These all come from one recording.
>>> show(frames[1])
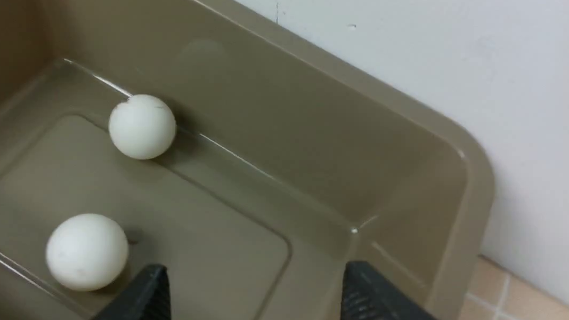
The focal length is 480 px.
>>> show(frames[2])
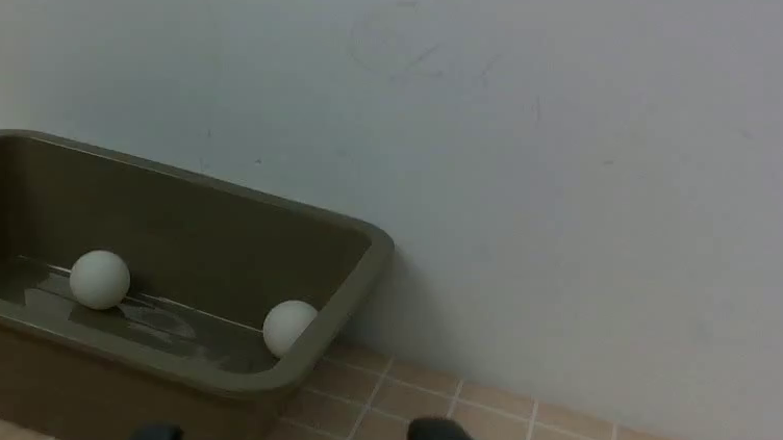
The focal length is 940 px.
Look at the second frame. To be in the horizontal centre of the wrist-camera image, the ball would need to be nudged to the right.
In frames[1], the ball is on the left.
